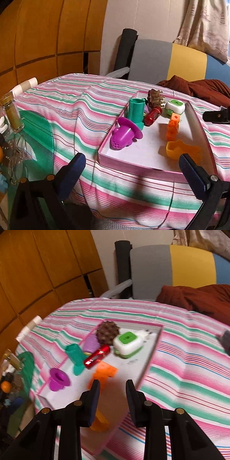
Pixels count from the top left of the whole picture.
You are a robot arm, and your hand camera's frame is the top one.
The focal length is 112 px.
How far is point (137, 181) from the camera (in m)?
0.15
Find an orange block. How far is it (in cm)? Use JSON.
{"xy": [173, 127], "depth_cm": 22.0}
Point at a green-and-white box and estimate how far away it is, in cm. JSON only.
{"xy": [175, 107], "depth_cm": 27.8}
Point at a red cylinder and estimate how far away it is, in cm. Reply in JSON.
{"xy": [153, 117], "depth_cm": 26.2}
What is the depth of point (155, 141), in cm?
22.1
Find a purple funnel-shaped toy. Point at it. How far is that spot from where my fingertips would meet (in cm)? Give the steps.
Where the fingertips would meet: at (132, 149), depth ≈ 13.1 cm
Purple funnel-shaped toy: at (124, 134), depth ≈ 18.7 cm
Forward = object depth - fingertip depth = 18.7 - 13.1 = 5.6 cm
Right of the fingertips ≈ -1.1 cm
Down from the fingertips ≈ -1.1 cm
Distance = sqrt(forward^2 + right^2 + down^2) = sqrt(5.6^2 + (-1.1)^2 + (-1.1)^2) = 5.8 cm
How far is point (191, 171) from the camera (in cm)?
7.9
